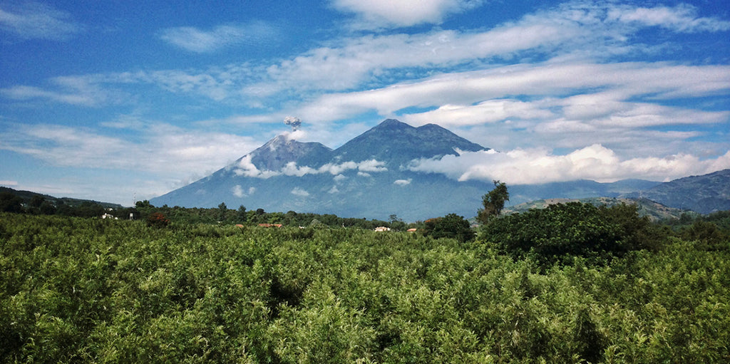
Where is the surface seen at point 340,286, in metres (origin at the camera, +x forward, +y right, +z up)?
(21.00, -1.38, -5.83)

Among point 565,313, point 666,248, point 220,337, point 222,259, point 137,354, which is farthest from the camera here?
point 666,248

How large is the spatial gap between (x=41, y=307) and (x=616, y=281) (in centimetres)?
2931

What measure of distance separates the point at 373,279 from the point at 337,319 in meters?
8.54

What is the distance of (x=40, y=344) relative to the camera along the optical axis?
1127 cm

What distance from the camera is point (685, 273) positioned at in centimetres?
2544

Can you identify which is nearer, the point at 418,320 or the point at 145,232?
the point at 418,320

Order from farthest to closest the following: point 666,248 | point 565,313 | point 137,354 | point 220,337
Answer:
1. point 666,248
2. point 565,313
3. point 220,337
4. point 137,354

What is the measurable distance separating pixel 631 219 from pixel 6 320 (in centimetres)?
5503

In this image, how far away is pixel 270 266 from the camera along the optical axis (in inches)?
926

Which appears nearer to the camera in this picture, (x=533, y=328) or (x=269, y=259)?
(x=533, y=328)

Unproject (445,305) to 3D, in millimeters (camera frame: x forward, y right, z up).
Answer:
(16031, 3458, -5301)

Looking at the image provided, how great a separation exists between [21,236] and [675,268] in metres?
55.3

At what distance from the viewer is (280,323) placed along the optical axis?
14141 mm

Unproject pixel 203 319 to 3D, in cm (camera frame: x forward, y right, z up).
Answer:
(1457, -627, -534)

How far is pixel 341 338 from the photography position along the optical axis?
1266 cm

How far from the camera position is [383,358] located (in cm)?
1397

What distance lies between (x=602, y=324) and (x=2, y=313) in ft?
70.1

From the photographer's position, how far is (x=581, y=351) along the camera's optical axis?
1453 cm

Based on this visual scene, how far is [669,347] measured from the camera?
12.3 meters

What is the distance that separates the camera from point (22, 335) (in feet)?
40.4

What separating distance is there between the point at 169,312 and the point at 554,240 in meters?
34.8

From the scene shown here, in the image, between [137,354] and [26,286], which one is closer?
[137,354]
